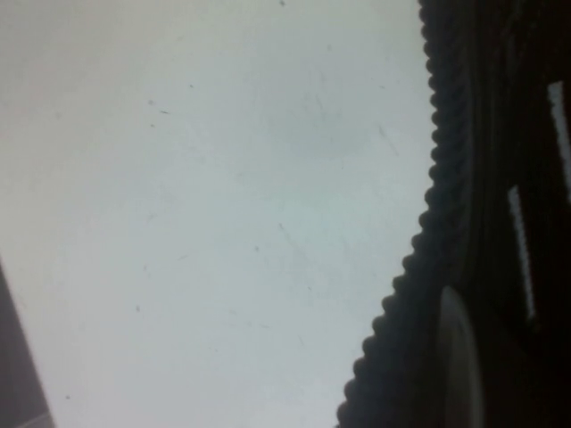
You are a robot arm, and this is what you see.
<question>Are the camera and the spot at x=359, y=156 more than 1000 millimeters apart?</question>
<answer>Nope.</answer>
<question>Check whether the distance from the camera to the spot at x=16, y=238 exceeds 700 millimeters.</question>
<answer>Nope.</answer>
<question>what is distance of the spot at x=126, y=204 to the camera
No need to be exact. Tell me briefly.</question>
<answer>Approximately 377 millimeters.</answer>
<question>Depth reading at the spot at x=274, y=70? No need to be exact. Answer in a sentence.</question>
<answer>The depth is 414 millimeters.</answer>
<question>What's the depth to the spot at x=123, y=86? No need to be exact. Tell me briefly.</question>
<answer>Somewhere near 386 millimeters.</answer>
